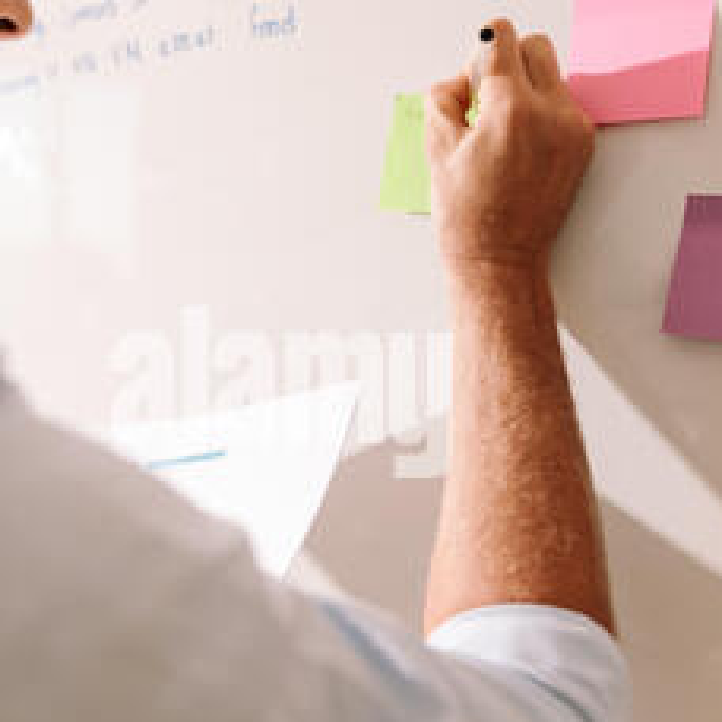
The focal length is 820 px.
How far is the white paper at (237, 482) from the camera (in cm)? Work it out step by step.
Opposite edges: (104, 432), (351, 432)
Physical span ≈ 19.9 cm
Span in pixels = 351 - 104 = 247 px
Depth = focal length · physical span / span in pixels = 820 · 19.9 / 247 = 66.1 cm
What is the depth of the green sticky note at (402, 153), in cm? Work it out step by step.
Opposite edges: (406, 92), (406, 215)
Physical span ≈ 8.9 cm
Span in pixels = 215 - 92 = 123 px
Depth = focal length · physical span / span in pixels = 820 · 8.9 / 123 = 59.3 cm
